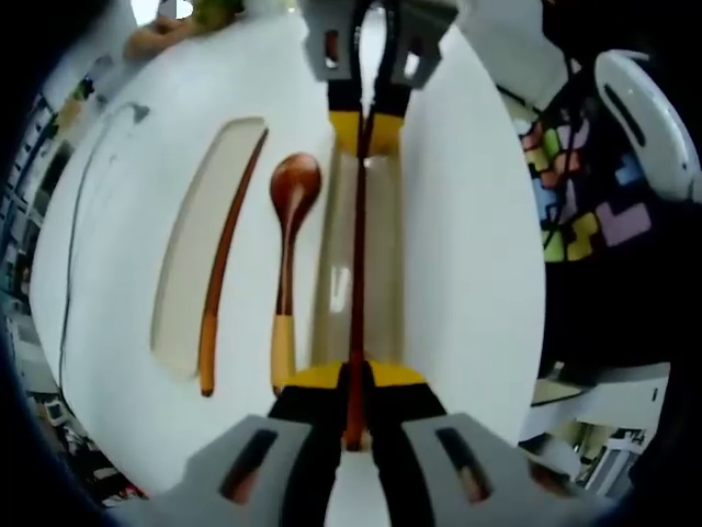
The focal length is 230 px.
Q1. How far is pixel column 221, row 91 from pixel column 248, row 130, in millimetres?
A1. 131 millimetres

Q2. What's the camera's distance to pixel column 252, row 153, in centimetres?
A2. 17 centimetres

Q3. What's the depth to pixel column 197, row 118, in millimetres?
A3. 192 millimetres

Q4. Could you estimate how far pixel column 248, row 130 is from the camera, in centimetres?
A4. 18 centimetres

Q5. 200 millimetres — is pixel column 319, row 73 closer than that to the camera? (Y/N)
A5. Y

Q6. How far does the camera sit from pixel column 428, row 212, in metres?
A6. 0.17 metres

